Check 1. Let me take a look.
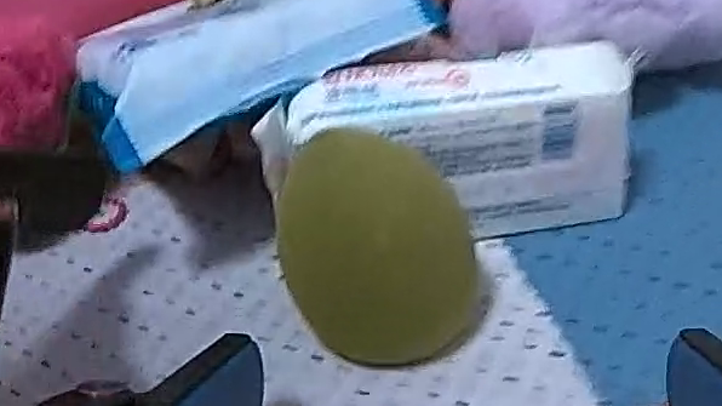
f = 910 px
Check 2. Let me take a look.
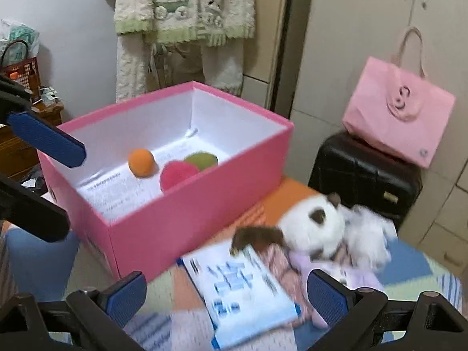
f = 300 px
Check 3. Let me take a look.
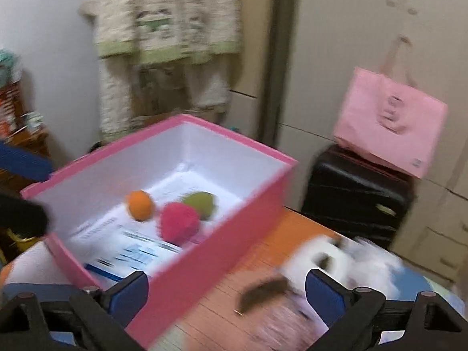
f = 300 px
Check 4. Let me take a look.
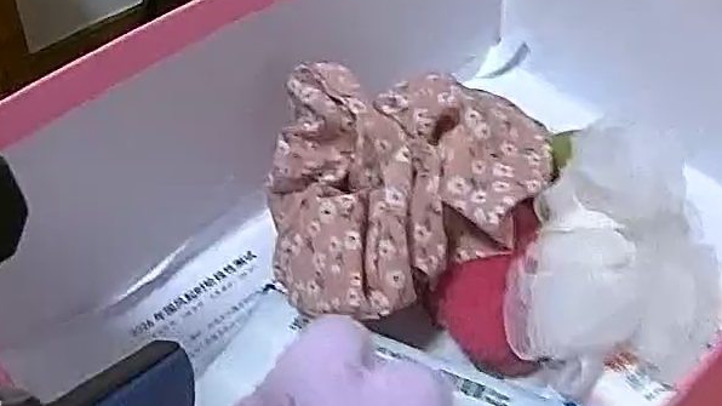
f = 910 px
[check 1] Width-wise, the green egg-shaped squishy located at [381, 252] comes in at 0.04 m.
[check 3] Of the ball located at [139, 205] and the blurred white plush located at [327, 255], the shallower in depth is the blurred white plush.
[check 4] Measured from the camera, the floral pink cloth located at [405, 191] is 0.29 m away.
